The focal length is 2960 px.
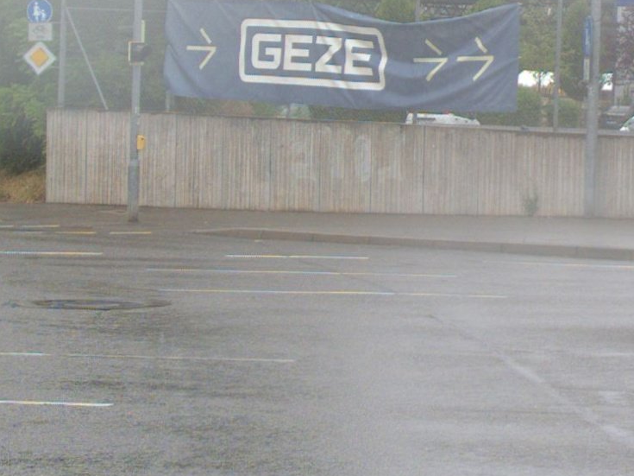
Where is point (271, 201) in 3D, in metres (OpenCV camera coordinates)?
(-0.69, -0.54, 44.08)

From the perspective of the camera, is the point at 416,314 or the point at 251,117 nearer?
the point at 416,314

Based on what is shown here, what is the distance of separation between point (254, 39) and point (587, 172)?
6.75m

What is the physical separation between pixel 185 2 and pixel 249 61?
548 cm

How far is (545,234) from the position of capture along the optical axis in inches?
1411

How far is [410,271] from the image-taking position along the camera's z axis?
29168 mm

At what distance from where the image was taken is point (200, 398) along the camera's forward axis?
1568 cm

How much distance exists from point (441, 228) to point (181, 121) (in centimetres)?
943

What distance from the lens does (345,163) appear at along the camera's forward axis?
43.0 m

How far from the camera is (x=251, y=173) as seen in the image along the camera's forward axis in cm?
4440

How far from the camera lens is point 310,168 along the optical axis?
1710 inches

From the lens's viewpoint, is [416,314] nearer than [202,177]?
Yes

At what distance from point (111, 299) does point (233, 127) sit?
2030cm

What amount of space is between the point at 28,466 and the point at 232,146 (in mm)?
32163

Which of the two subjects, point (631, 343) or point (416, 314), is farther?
point (416, 314)

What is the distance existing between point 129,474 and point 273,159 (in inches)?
1243

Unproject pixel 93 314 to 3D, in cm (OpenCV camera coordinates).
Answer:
(-168, 57, 2218)

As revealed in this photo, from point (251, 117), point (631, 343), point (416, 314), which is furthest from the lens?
point (251, 117)

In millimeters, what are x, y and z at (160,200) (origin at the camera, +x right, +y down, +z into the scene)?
(-2199, -511, 41428)

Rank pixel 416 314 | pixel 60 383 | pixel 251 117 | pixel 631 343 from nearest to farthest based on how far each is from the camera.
pixel 60 383 < pixel 631 343 < pixel 416 314 < pixel 251 117

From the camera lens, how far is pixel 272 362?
60.1ft

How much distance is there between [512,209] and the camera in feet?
134

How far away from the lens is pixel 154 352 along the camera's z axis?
18.8 meters
